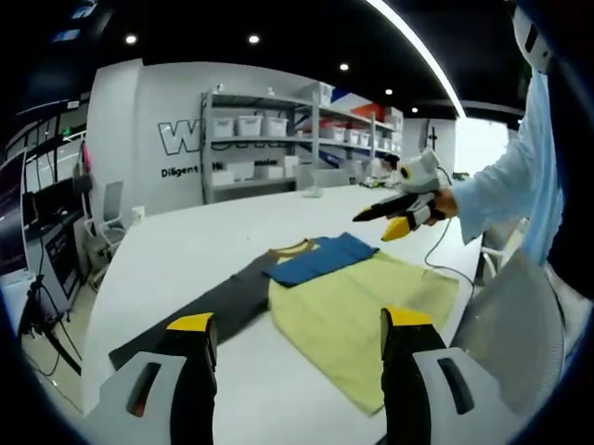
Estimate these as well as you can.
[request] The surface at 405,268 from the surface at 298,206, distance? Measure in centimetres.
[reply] Roughly 65.0 centimetres.
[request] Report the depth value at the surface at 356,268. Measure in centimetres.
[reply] Around 43.9 centimetres.
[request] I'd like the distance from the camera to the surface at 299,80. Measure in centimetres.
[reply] About 289.6 centimetres.
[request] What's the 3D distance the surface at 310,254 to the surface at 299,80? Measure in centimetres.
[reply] About 357.5 centimetres.
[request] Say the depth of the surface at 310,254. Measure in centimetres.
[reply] Estimated at 49.9 centimetres.
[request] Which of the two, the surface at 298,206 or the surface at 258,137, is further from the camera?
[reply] My answer is the surface at 258,137.
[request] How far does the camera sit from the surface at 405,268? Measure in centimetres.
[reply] Close to 42.7 centimetres.
